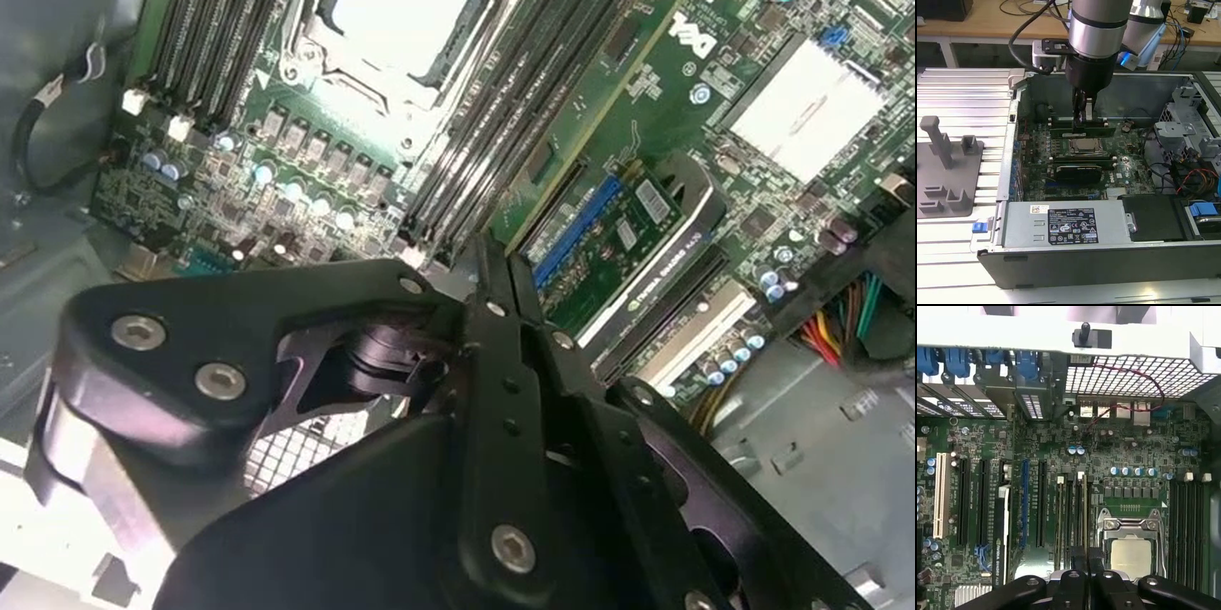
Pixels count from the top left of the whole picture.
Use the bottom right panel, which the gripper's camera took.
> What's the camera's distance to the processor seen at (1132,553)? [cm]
Around 26.3 centimeters.
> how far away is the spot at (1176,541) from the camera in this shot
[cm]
Around 27.0 centimeters.
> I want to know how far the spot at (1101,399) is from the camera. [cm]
Around 24.9 centimeters.
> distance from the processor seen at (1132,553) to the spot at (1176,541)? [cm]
Around 5.2 centimeters.
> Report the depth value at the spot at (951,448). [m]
Around 0.264 meters.
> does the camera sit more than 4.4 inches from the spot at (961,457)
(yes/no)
Yes.
